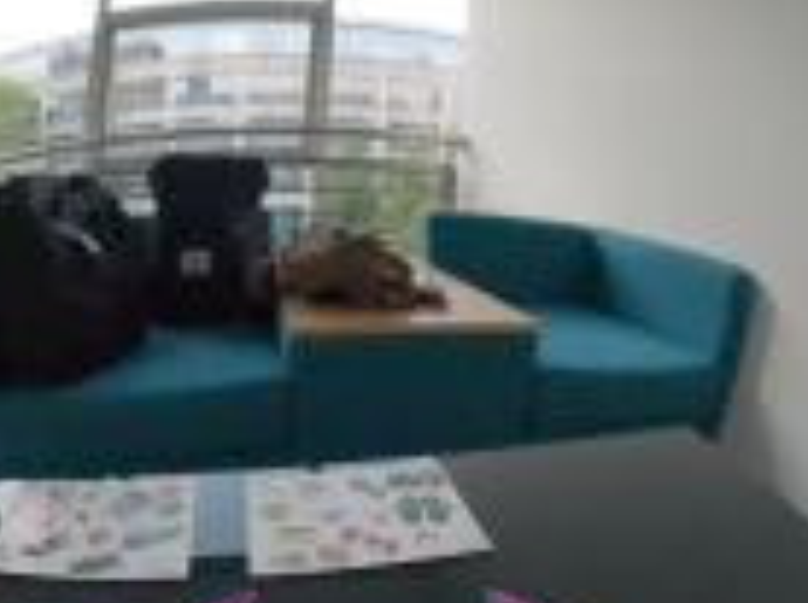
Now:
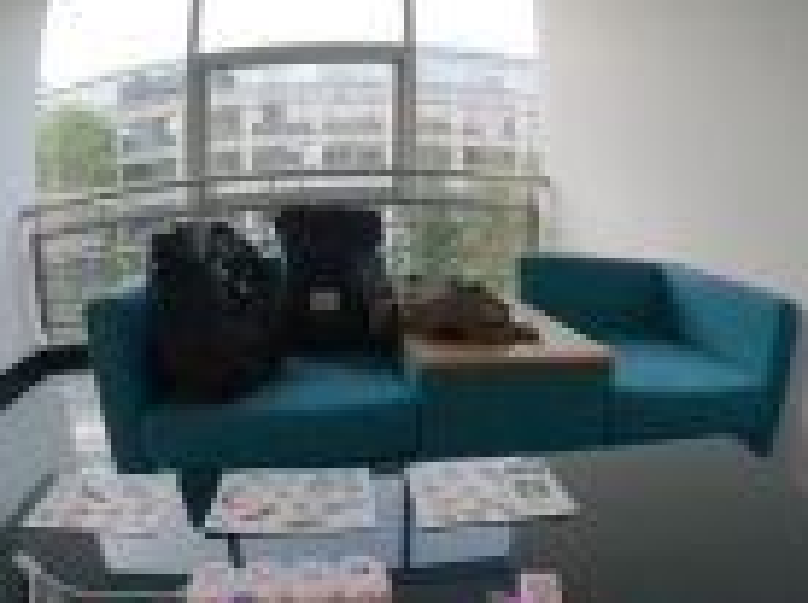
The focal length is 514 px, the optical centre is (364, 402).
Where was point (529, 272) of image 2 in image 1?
[440, 231]
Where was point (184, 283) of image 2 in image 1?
[18, 243]
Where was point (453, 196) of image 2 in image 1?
[366, 156]
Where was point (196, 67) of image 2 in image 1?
[104, 25]
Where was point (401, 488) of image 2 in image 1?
[237, 508]
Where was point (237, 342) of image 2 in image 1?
[79, 312]
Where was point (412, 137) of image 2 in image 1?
[327, 98]
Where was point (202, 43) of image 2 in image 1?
[113, 2]
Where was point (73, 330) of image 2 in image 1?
out of view
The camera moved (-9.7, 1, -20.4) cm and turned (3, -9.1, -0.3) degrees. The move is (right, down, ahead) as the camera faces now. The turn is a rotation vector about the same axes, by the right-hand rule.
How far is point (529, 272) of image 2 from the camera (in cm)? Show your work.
Same point in image 1: (440, 231)
Lens distortion: too large to triangulate
Estimated depth ≈ 164.3 cm
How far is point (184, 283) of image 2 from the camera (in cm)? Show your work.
Same point in image 1: (18, 243)
Lens distortion: too large to triangulate
Estimated depth ≈ 97.7 cm
